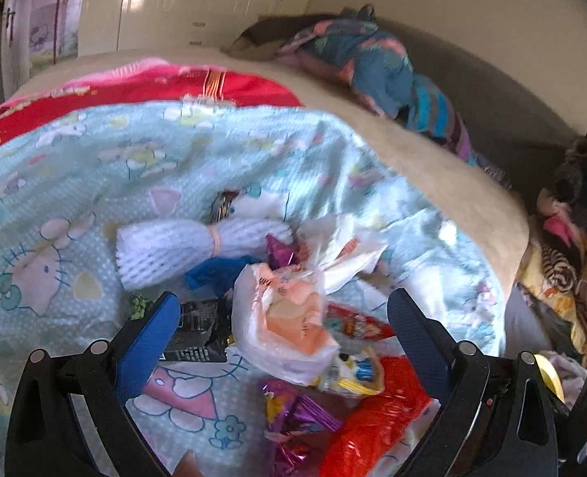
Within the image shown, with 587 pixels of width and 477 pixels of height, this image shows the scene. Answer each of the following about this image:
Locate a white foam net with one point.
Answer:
(169, 248)

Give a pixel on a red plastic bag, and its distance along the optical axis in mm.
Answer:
(367, 430), 116 mm

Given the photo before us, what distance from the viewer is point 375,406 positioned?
134 millimetres

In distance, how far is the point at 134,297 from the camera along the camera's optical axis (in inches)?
6.04

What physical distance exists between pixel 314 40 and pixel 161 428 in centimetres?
148.9

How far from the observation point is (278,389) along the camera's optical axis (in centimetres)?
15.3

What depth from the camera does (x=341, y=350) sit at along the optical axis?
19.1cm

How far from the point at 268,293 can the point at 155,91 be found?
21.45 inches

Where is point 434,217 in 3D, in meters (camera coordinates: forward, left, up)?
(0.367, -0.229, 0.031)

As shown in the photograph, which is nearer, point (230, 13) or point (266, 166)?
point (266, 166)

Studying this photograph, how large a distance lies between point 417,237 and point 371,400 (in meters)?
0.257

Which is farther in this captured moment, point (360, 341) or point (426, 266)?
point (426, 266)

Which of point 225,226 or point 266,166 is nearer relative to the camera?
point 225,226

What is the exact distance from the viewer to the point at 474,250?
0.372 meters

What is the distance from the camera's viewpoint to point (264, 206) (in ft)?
0.961

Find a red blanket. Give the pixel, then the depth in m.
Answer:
(165, 87), 0.462 m

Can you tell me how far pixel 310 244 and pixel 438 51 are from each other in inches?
72.96

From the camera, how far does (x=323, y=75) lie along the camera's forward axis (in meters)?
1.121

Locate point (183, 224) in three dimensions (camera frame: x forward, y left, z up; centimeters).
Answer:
(17.8, 8.2, 1.0)

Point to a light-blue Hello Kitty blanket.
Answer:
(53, 194)

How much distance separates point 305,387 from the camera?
165 millimetres
